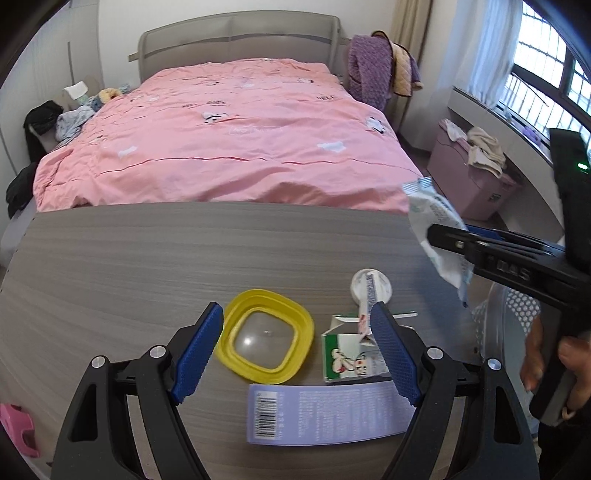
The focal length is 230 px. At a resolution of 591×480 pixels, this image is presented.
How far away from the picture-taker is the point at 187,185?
0.414 m

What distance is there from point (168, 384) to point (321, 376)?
13.4 centimetres

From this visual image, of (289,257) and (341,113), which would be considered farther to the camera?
(341,113)

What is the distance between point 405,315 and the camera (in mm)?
171

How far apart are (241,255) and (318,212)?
106 millimetres

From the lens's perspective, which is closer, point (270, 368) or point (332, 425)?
point (332, 425)

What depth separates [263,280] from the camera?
212 millimetres

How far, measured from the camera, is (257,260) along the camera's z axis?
0.224 m

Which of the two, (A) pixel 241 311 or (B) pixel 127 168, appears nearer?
(A) pixel 241 311

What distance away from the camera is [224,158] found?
46.9cm

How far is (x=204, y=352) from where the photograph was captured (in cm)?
8.8

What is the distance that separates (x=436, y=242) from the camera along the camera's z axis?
0.161m

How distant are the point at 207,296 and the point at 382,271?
178 millimetres

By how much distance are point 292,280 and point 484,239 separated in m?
0.167

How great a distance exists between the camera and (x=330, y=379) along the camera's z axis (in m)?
0.139

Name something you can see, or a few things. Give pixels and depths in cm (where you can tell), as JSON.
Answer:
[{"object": "torn green-and-white carton", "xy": [347, 356], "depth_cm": 15.1}, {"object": "yellow lid ring", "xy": [268, 345]}, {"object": "flat lilac box", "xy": [325, 415], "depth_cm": 12.0}, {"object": "tabletop", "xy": [148, 259], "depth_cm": 21.1}, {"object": "small white round lid", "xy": [383, 287], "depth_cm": 20.6}]

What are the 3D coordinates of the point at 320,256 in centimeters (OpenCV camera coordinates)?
(2.4, 0.5, 23.4)

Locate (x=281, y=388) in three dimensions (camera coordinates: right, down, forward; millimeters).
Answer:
(-10, 89, 130)
